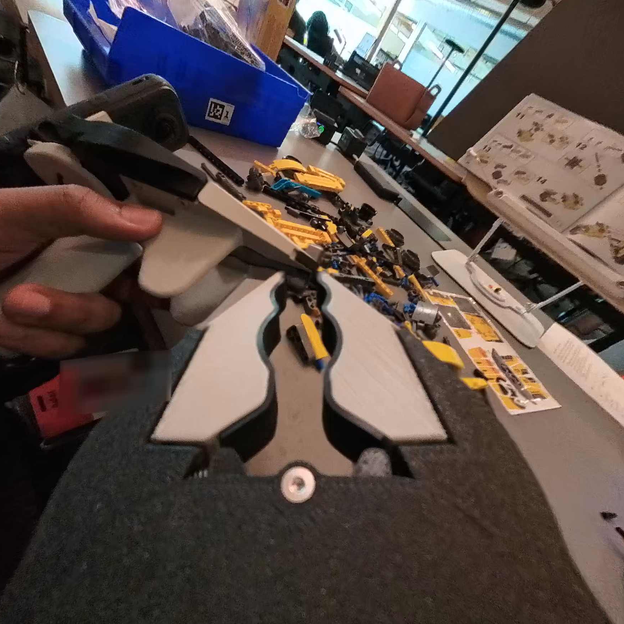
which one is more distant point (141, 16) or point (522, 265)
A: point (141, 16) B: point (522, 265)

B: point (522, 265)

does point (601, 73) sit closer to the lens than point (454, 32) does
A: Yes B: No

A: Yes

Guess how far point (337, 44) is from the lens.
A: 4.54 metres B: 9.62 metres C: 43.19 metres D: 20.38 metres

A: 4.54 metres

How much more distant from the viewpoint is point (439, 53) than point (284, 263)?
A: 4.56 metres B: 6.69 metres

A: 4.56 metres

